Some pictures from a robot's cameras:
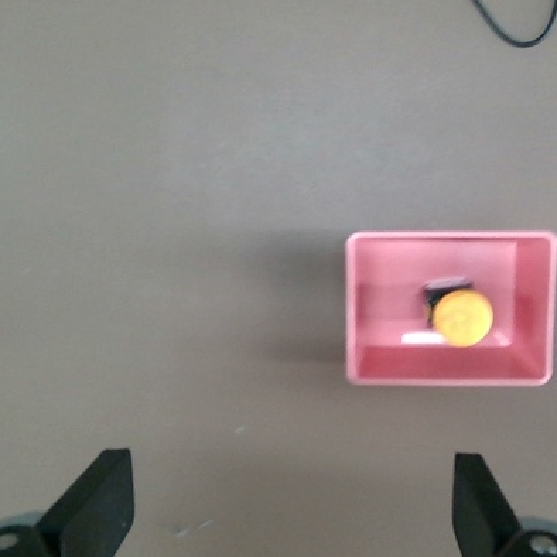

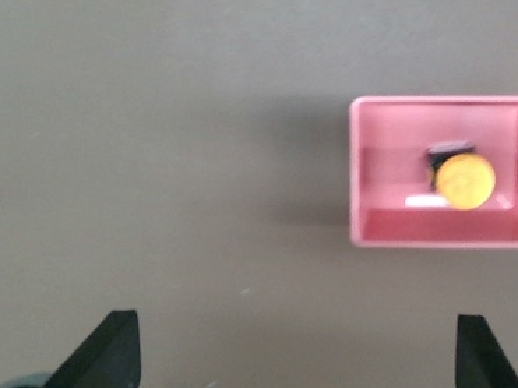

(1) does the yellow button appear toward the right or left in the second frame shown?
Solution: Right.
